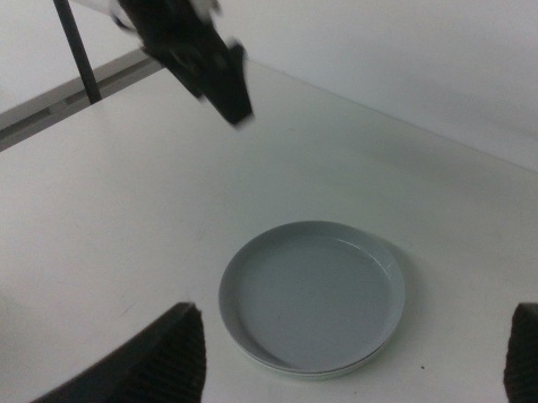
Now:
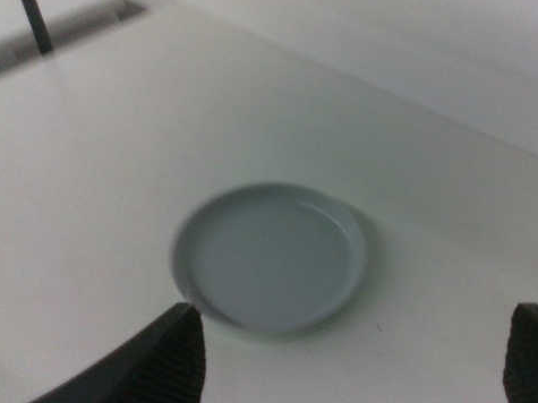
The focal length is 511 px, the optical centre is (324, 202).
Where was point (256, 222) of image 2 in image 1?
[297, 260]
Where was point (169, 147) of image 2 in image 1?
[211, 188]
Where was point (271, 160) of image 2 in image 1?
[309, 197]
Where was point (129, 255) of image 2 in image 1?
[178, 295]
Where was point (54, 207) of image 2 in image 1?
[107, 250]
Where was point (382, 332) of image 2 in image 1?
[425, 370]
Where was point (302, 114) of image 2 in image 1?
[338, 151]
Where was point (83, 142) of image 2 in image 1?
[131, 185]
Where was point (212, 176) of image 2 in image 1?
[253, 215]
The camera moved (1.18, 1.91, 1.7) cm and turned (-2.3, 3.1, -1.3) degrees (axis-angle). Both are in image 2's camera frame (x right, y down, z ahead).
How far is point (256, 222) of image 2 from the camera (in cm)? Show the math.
Match in image 1: (297, 260)
Lens distortion: small
Corrected for the turn = (297, 260) rotated by (2.3, -3.1, 1.3) degrees = (268, 239)
Parallax in y = 239 - 222 = 17 px
Pixels from centre = 239 - 202 = 37 px
Depth = (focal length * move down - pixels from centre * move ahead) / parallax = (511 * 1.91 - 37 * 1.7) / 17 = (976.01 - 62.9) / 17 = 913.11 / 17 = 53.7 cm
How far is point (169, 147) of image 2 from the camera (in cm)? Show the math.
Match in image 1: (211, 188)
Lens distortion: small
Corrected for the turn = (211, 188) rotated by (2.3, -3.1, 1.3) degrees = (182, 164)
Parallax in y = 164 - 147 = 17 px
Pixels from centre = 164 - 202 = -38 px
Depth = (focal length * move down - pixels from centre * move ahead) / parallax = (511 * 1.91 - (-38) * 1.7) / 17 = (976.01 - (-64.6)) / 17 = 1040.61 / 17 = 61.2 cm
